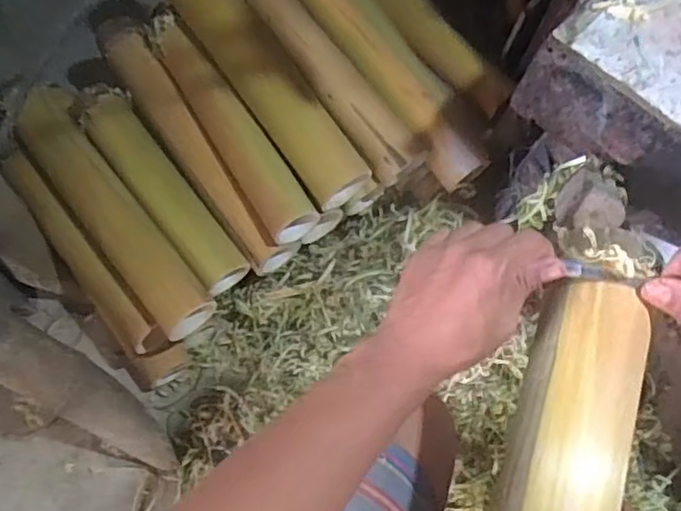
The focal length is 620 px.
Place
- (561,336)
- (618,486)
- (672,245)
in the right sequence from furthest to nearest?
(672,245) → (561,336) → (618,486)

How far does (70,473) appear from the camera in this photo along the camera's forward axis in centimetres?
83.5

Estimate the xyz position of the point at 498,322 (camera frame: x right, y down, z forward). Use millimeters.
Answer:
(104, 44, 407)

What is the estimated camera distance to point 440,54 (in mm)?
973

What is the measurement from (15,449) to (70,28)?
0.83 m

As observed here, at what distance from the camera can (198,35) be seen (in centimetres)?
83.7

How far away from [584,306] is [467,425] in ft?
1.33

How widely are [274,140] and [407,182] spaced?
0.21 metres

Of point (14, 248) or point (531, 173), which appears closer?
point (531, 173)

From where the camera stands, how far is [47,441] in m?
0.86

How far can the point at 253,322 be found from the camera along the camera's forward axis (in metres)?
0.91

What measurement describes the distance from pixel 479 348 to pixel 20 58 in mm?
1145

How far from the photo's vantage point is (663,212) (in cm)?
59.7

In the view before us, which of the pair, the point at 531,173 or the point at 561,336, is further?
the point at 531,173

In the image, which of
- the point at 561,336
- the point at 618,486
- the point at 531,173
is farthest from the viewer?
the point at 531,173

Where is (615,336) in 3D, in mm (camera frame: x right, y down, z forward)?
(182, 54, 413)

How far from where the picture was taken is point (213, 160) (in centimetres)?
85.2

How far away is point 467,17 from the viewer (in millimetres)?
1115

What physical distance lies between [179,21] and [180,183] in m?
0.23

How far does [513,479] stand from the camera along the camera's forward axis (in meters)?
0.39

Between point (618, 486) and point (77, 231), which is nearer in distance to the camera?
point (618, 486)

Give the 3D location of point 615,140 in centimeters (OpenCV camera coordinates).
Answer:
(25.4, -10.7, 57.9)

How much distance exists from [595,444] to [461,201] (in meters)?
0.51
